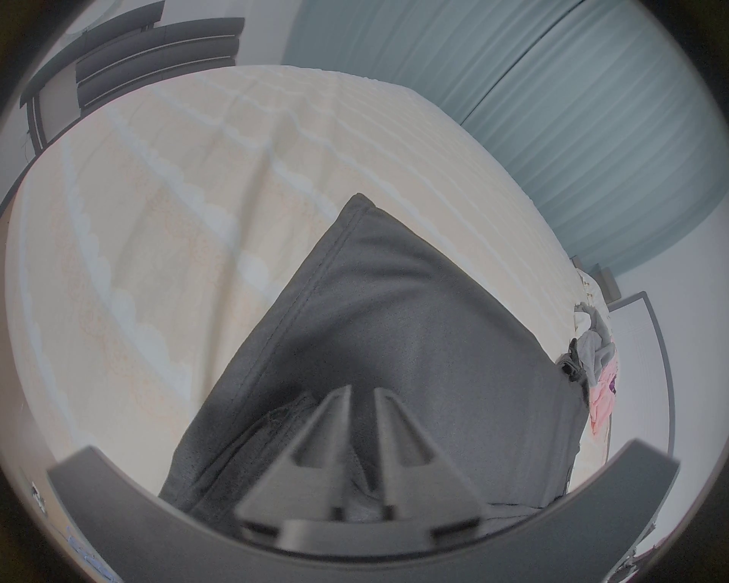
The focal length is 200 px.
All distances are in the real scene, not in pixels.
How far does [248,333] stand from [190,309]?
34mm

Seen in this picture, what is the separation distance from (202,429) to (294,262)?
0.103 metres

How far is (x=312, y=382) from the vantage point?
3.72 inches

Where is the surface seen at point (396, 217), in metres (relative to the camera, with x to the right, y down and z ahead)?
(0.030, -0.069, 0.178)

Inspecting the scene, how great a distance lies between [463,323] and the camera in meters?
0.157

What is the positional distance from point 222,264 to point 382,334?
104 millimetres

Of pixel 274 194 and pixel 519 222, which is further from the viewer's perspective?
pixel 519 222

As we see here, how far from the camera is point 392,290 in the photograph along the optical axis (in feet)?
0.451

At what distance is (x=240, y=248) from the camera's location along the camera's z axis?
105mm

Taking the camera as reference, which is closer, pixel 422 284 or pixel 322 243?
pixel 322 243

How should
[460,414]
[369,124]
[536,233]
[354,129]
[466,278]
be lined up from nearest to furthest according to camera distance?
1. [460,414]
2. [466,278]
3. [354,129]
4. [369,124]
5. [536,233]

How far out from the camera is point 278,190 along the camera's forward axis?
0.433ft

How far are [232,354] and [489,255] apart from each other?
0.295 m

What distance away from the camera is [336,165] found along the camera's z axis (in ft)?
0.569

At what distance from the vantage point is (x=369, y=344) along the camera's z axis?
11.6 centimetres

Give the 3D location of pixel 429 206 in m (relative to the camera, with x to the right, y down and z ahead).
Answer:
(0.078, -0.100, 0.215)

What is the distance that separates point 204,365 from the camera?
76 millimetres

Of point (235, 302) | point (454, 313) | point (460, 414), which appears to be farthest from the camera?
point (454, 313)

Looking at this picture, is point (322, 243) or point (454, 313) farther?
point (454, 313)

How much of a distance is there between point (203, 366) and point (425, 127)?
0.609m

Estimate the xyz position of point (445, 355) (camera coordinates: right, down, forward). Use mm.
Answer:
(61, 49, 137)

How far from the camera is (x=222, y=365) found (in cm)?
8.1

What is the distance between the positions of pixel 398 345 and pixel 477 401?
89 mm
